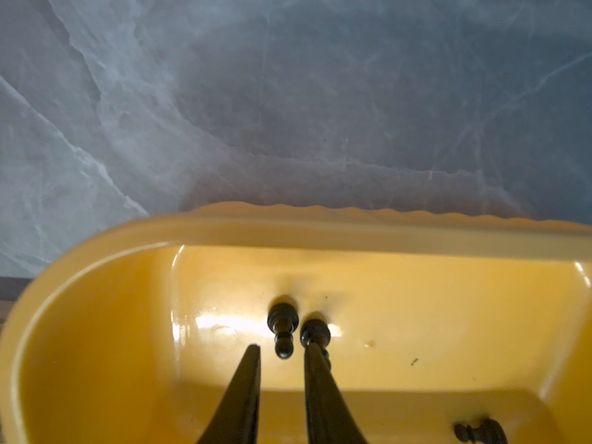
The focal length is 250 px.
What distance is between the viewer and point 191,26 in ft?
0.30

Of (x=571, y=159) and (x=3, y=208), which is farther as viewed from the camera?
(x=571, y=159)

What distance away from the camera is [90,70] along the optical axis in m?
0.09

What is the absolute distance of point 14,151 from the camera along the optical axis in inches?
3.87

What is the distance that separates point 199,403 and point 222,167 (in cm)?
12.2

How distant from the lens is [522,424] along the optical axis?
157mm

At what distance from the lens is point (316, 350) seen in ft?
0.29

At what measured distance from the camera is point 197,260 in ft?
0.38

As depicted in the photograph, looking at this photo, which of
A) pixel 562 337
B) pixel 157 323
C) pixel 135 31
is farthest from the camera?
pixel 562 337

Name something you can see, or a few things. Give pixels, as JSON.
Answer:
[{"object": "yellow tray", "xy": [319, 234]}]

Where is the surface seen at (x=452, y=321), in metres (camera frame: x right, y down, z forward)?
(0.083, 0.050, 0.140)

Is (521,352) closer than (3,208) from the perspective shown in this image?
No

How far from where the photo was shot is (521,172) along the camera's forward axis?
12.5cm

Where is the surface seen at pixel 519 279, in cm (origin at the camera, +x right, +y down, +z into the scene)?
(11.5, 2.8, 13.6)

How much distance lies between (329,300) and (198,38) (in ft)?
0.41

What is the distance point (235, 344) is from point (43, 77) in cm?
14.0

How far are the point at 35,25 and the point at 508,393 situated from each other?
11.43 inches

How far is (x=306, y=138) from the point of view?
110 mm
